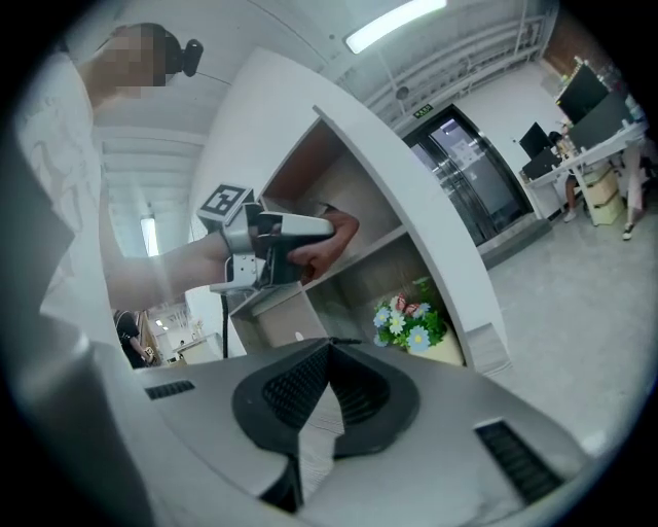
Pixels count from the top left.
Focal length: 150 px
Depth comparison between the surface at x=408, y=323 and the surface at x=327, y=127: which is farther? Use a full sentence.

Depth comparison of the surface at x=408, y=323 and the surface at x=327, y=127: the farther is the surface at x=327, y=127.

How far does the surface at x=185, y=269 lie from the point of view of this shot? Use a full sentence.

The surface at x=185, y=269 has a depth from the camera of 16 centimeters.

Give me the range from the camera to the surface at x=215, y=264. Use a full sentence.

The z-distance from the camera to the surface at x=215, y=264 is 17 centimeters.

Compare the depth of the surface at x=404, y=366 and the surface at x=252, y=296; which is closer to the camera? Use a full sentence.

Checking the surface at x=404, y=366 against the surface at x=252, y=296, the one with less depth is the surface at x=404, y=366.

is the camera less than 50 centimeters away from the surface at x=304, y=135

Yes.

